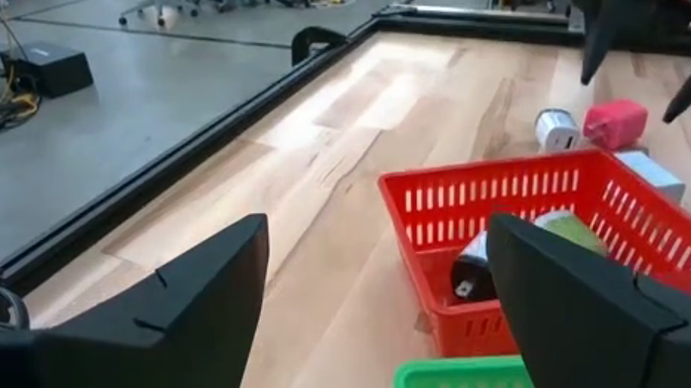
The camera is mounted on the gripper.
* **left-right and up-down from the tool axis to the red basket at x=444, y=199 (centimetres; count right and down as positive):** [5.7, 8.0]
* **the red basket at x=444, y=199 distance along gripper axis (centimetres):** 17.9
